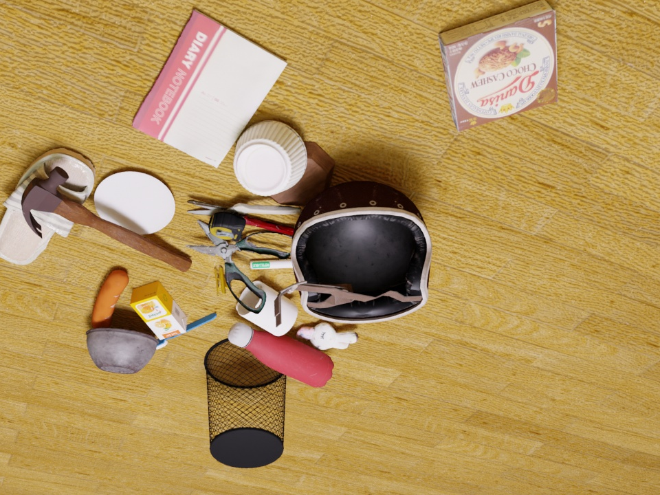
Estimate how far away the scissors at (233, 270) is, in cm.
111.6
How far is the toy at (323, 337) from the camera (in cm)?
128.9
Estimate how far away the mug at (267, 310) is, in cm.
121.4
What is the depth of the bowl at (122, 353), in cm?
125.2
